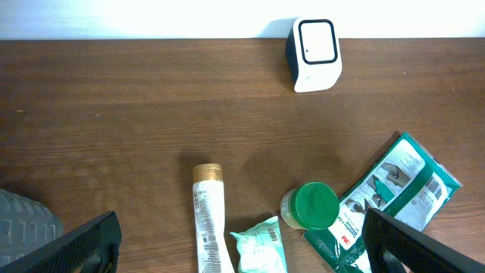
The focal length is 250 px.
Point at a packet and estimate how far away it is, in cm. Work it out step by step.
Position in the image: (260, 243)
Edge pixels: (238, 252), (282, 244)
Size in the image = √((282 - 238)² + (252 - 244)²) = 45 px
Real size ≈ 6.6 cm
Distance = focal length × real size / size in the image = 250 × 6.6 / 45 = 36.7 cm
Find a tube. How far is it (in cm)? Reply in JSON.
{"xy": [208, 188], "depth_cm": 37.2}
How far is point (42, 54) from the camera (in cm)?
46.9
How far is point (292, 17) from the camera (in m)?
0.503
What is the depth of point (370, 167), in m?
0.472
